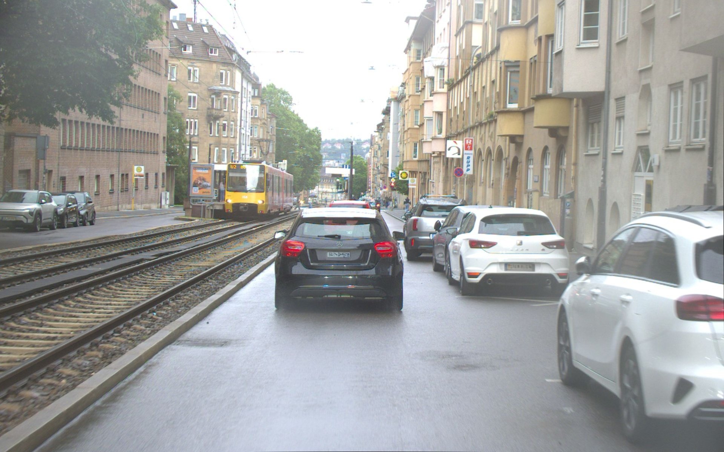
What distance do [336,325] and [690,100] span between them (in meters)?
12.4

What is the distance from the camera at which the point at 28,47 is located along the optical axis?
125 ft

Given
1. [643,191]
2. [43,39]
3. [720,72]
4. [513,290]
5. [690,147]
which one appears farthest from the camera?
[43,39]

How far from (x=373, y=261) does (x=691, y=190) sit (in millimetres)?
10550

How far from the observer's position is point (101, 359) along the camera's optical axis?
12539 millimetres

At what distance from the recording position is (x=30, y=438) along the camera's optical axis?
302 inches

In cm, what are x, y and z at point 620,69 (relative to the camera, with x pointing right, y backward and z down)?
(657, -3249, -380)

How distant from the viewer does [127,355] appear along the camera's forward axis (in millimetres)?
12484

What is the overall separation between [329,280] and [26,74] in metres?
30.5

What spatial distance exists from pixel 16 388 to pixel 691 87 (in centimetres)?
1866

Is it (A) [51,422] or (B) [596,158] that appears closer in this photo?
(A) [51,422]

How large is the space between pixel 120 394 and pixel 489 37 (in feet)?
224

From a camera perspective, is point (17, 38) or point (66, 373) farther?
point (17, 38)

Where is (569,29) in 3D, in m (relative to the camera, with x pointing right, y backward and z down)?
(5.73, -35.22, -5.21)

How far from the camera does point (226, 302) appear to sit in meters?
17.8

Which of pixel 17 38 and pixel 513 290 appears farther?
pixel 17 38

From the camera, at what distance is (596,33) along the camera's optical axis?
36.1 meters

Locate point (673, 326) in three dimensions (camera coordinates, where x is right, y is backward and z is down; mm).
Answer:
(1859, -7655, 620)

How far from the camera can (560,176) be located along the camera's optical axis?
43.7 m

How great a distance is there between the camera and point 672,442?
7840 mm

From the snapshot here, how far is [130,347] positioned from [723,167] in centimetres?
1301

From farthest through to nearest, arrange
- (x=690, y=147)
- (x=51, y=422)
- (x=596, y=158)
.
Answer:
(x=596, y=158)
(x=690, y=147)
(x=51, y=422)

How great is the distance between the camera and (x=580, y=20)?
3352cm
